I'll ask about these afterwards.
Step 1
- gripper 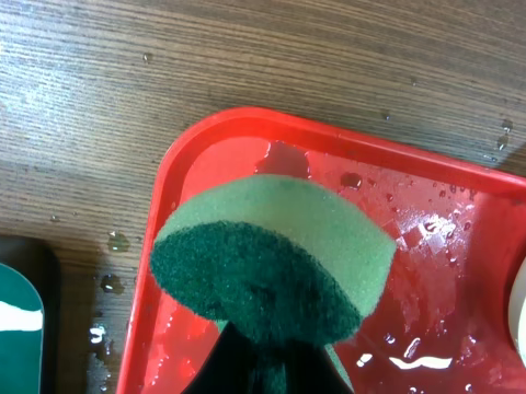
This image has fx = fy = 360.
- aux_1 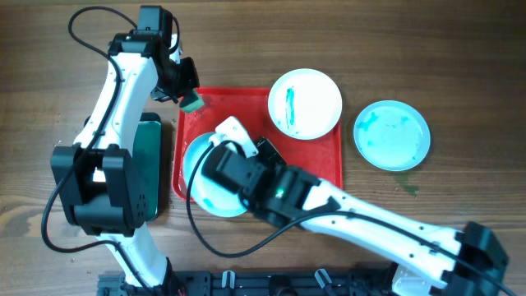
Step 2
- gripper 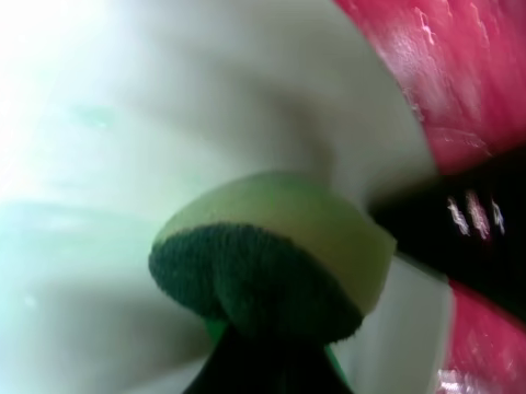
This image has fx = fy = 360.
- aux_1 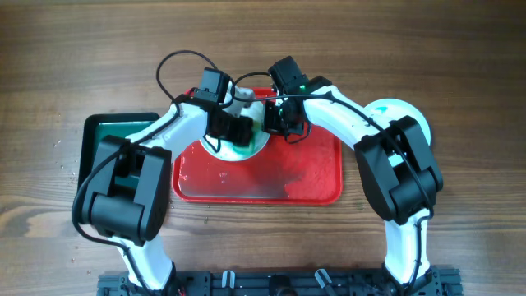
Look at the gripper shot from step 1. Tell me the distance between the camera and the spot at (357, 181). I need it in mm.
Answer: about 210 mm
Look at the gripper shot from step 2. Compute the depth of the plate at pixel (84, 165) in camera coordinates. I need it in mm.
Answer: about 78 mm
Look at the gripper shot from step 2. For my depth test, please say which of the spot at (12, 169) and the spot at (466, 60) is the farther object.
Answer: the spot at (466, 60)
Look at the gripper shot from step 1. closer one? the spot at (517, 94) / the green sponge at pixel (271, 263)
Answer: the green sponge at pixel (271, 263)
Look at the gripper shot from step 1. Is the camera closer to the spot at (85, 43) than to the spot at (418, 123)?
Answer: yes
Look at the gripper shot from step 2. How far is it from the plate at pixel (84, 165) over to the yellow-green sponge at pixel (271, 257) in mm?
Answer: about 45 mm
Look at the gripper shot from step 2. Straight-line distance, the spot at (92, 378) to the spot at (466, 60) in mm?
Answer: about 148 mm
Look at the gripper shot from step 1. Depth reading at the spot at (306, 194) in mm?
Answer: about 82 mm
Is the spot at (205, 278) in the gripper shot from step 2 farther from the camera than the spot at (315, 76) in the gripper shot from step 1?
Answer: no
